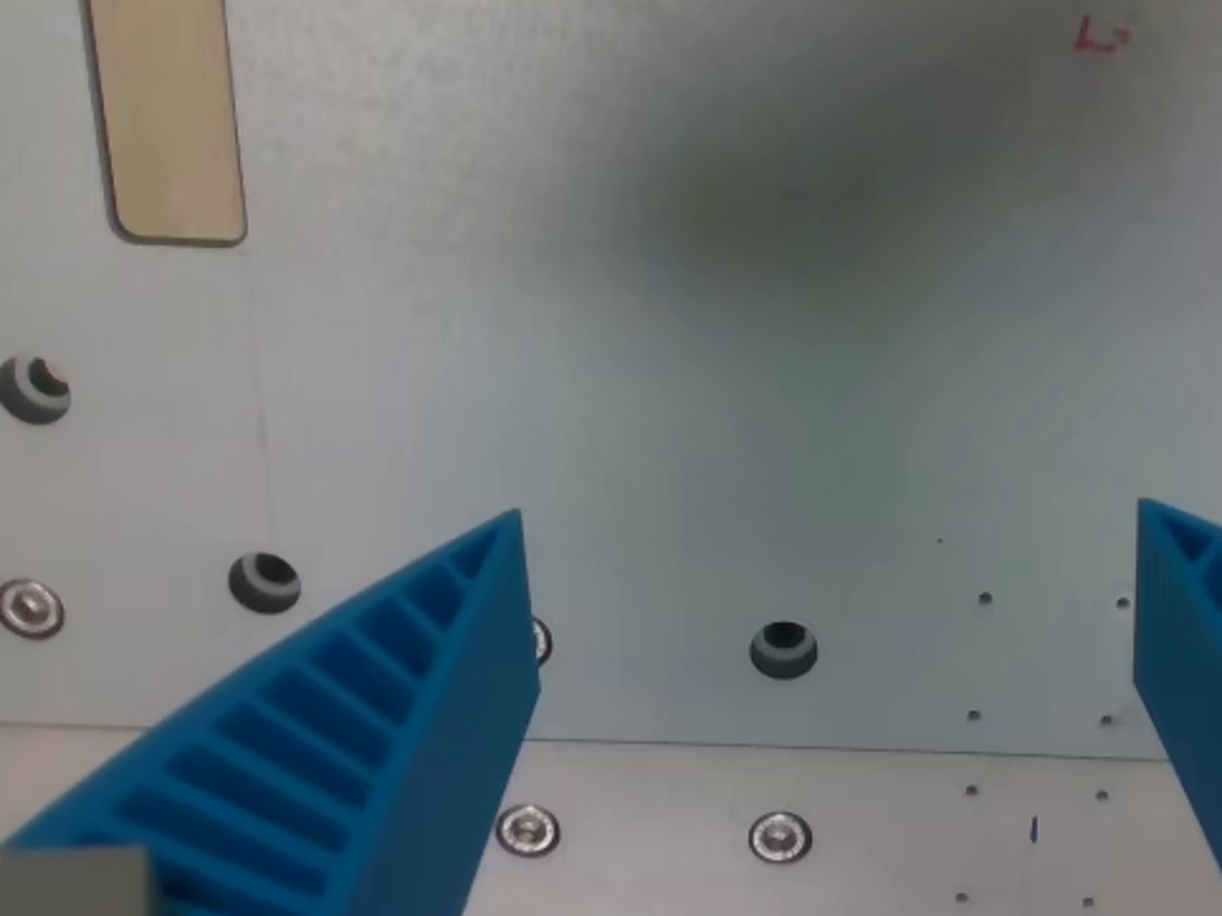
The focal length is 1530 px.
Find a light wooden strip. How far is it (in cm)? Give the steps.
Position in the image: (158, 26)
Endpoints: (87, 34), (223, 21)
Apparent span = sqrt((223 - 87)^2 + (34 - 21)^2) = 137 px
Physical span ≈ 3.0 cm
Depth = focal length * physical span / apparent span = 1530 * 3.0 / 137 = 33.5 cm
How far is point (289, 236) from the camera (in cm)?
35.9
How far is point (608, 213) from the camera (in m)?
0.358
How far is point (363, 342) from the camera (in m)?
0.371
